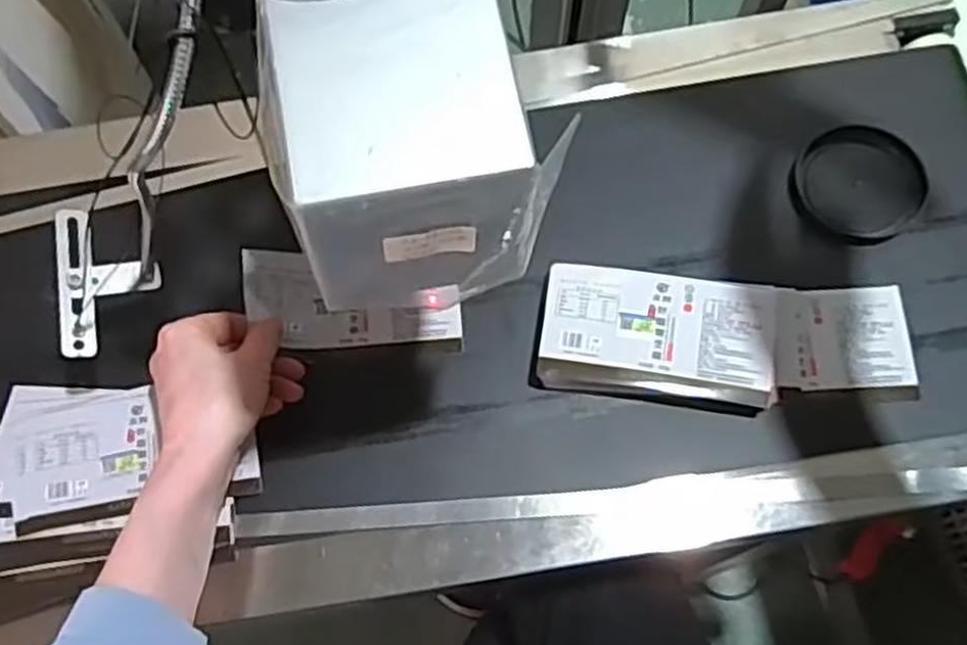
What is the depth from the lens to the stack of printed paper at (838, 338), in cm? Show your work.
Edge pixels: (775, 344), (912, 344)
Real size across the view: about 9.5 cm
Size in the image = 912 - 775 = 137 px
Focal length: about 810 px
Depth = focal length * real size / size in the image = 810 * 9.5 / 137 = 56.2 cm
